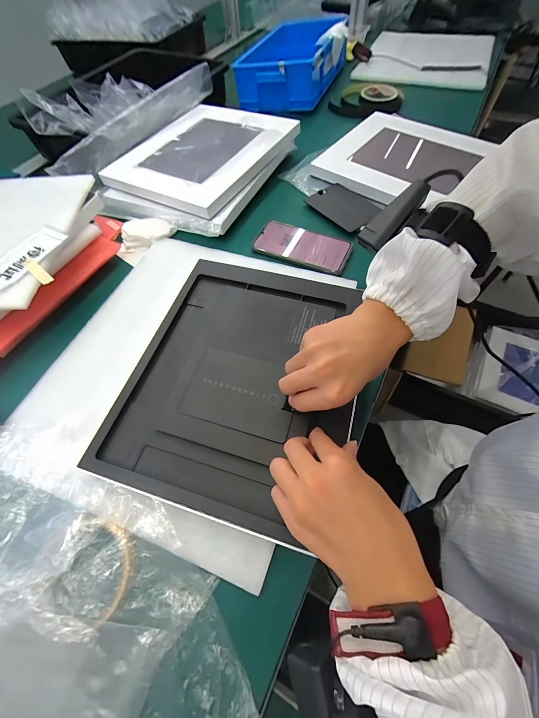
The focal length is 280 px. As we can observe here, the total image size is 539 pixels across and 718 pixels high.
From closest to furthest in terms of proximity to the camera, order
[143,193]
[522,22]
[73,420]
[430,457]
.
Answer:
[73,420] < [430,457] < [143,193] < [522,22]

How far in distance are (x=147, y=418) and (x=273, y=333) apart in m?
0.17

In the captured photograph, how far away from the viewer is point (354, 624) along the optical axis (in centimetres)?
16.4

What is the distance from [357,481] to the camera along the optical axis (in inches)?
7.80

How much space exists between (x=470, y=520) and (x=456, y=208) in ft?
1.00

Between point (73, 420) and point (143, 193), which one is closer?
point (73, 420)

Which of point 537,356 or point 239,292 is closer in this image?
point 239,292

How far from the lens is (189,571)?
0.25 meters

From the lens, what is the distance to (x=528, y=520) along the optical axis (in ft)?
0.79

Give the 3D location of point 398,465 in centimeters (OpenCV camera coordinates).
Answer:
(21.0, 17.3, 46.0)

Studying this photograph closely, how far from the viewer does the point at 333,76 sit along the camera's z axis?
0.67 meters

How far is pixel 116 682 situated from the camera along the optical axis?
0.728 feet

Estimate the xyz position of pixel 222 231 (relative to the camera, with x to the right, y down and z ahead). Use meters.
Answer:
(-0.076, -0.205, 0.454)

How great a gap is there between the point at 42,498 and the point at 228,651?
0.22 metres

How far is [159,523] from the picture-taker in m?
0.27

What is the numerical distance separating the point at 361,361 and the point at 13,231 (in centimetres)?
45.0

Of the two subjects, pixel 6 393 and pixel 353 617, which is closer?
pixel 353 617

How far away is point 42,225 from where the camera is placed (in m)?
0.36

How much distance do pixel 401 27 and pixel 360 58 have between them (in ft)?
0.82

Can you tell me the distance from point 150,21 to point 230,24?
0.33m

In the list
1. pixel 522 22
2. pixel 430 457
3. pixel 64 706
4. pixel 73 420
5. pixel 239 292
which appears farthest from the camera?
pixel 522 22

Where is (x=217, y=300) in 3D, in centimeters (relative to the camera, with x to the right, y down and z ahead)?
(-6.9, -7.8, 37.5)

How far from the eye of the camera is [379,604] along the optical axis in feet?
0.57
